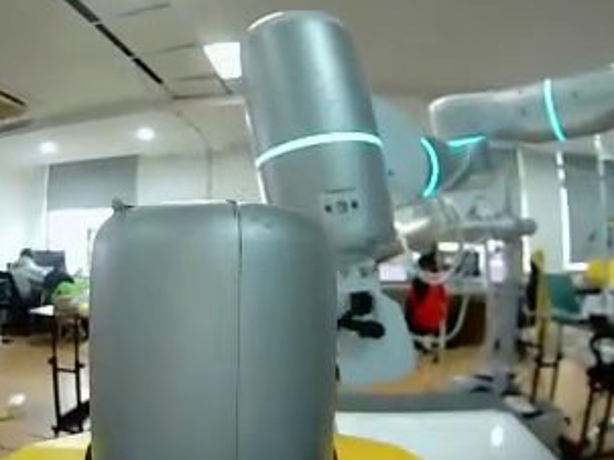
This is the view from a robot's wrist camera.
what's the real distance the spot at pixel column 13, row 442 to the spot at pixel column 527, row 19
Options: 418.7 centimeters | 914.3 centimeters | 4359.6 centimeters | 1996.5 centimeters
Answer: 418.7 centimeters
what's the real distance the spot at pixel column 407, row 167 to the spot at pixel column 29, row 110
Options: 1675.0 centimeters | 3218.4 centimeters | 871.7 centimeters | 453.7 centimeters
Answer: 453.7 centimeters
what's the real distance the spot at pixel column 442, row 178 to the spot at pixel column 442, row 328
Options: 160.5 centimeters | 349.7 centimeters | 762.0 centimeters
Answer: 349.7 centimeters
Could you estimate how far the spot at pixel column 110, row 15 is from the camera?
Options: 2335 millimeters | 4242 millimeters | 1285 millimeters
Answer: 2335 millimeters
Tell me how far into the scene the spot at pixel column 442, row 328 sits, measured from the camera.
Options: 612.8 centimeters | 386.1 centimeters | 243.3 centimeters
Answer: 386.1 centimeters
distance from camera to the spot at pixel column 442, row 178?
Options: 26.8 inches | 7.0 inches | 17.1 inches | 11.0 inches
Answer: 26.8 inches
